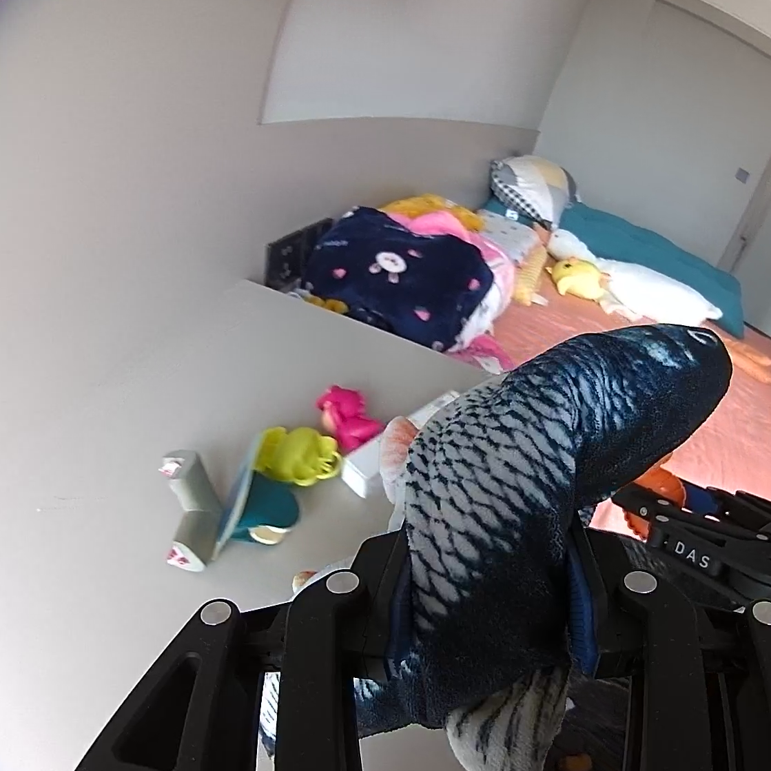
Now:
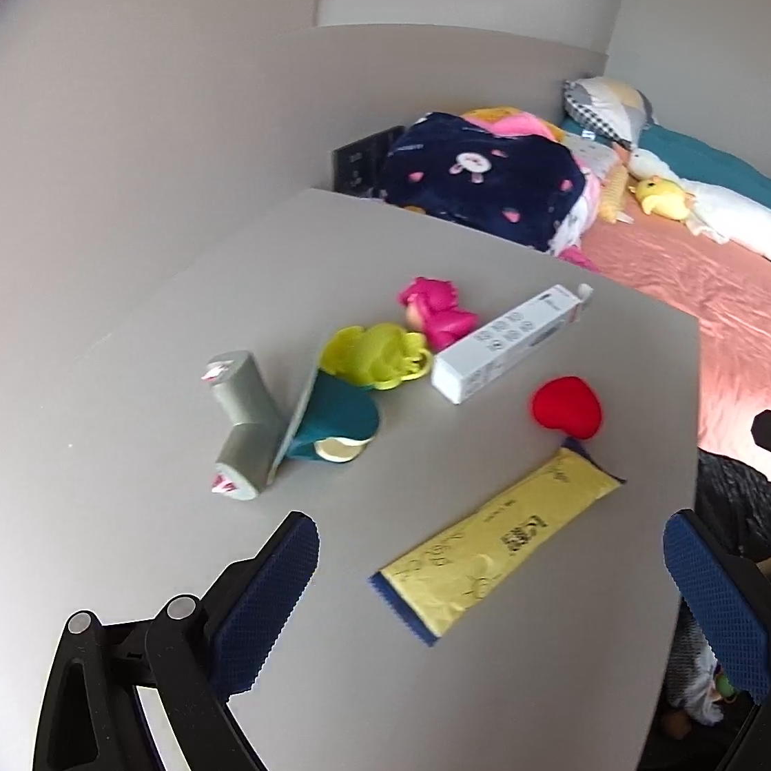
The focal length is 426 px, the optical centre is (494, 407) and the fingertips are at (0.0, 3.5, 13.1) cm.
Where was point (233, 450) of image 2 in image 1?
[185, 531]
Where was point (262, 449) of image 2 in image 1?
[208, 532]
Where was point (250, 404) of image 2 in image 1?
[199, 495]
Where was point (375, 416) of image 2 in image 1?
[296, 508]
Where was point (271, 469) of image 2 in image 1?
[215, 548]
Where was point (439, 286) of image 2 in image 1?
[350, 395]
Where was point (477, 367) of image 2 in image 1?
[378, 468]
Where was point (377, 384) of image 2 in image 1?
[297, 481]
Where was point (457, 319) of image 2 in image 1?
[363, 425]
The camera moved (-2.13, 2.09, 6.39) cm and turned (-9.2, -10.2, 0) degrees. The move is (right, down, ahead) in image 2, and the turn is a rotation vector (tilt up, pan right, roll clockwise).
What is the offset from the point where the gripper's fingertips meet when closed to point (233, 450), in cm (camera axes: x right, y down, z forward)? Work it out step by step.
In image 1: (185, 531)
Lens distortion: too large to triangulate
Depth: about 19.1 cm
Right of the camera: about -13.6 cm
Down from the camera: about 2.3 cm
Offset = (right, down, depth) - fingertips = (-13.6, 2.3, 19.1) - (0.0, 3.5, 13.1) = (-13.6, -1.2, 6.0) cm
If I closed now, would that point be between the fingertips? no
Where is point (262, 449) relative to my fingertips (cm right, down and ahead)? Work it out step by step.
In image 1: (208, 532)
Lens distortion: too large to triangulate
Depth: about 20.2 cm
Right of the camera: about -12.4 cm
Down from the camera: about 2.3 cm
Offset = (right, down, depth) - fingertips = (-12.4, 2.3, 20.2) - (0.0, 3.5, 13.1) = (-12.4, -1.2, 7.1) cm
If I closed now, would that point be between the fingertips? no
